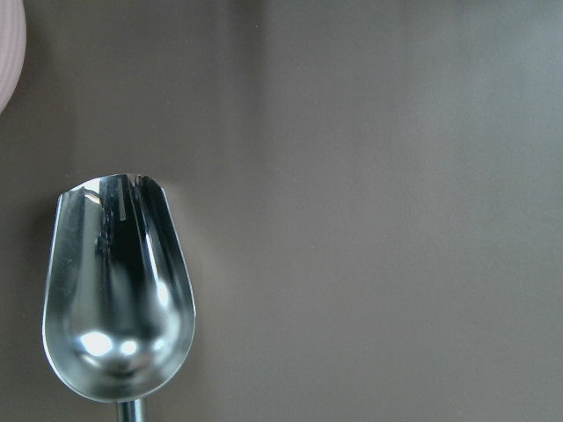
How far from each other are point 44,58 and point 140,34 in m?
0.068

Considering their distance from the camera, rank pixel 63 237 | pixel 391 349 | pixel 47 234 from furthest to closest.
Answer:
pixel 391 349
pixel 47 234
pixel 63 237

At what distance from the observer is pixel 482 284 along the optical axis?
0.314 metres

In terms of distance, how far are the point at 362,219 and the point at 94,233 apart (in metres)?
0.189

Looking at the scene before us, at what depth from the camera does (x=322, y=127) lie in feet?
0.977

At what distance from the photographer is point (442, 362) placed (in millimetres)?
316

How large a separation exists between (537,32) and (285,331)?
0.963 feet

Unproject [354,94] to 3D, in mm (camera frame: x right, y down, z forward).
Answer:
(53, -84, 298)

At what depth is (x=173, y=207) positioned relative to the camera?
0.972 ft

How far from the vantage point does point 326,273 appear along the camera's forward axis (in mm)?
306

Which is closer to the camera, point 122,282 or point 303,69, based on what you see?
point 122,282

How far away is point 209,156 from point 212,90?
4.8cm

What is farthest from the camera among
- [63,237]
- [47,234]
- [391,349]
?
[391,349]

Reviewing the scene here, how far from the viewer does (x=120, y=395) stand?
0.258 metres

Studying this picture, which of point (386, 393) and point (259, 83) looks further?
point (386, 393)

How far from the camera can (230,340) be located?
30.5cm

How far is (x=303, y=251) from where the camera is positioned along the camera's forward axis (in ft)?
0.997

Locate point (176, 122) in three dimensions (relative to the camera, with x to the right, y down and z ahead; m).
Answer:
(-0.076, -0.062, 0.291)

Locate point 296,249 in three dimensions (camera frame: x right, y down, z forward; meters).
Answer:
(0.010, 0.030, 0.303)

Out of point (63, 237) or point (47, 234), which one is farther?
point (47, 234)

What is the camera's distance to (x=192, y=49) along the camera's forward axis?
0.288 m

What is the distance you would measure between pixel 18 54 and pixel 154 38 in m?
0.089

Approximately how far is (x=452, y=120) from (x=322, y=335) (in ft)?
0.619
